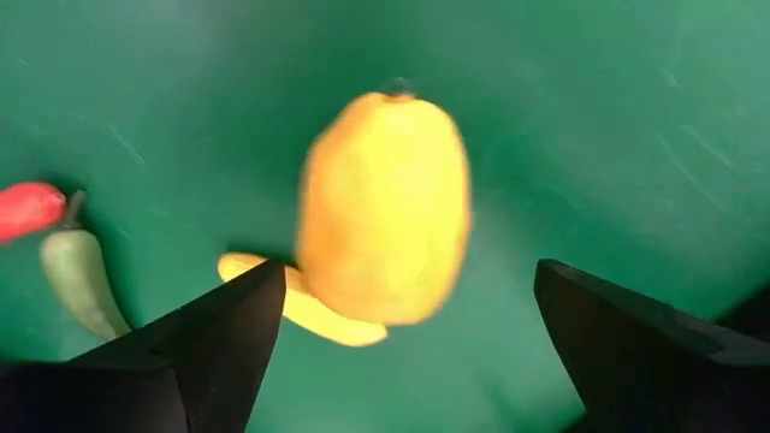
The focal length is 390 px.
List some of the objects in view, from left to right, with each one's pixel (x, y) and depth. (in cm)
- red chili pepper: [29, 207]; 12.3 cm
- green chili pepper: [71, 256]; 13.1 cm
- yellow papaya: [385, 223]; 10.5 cm

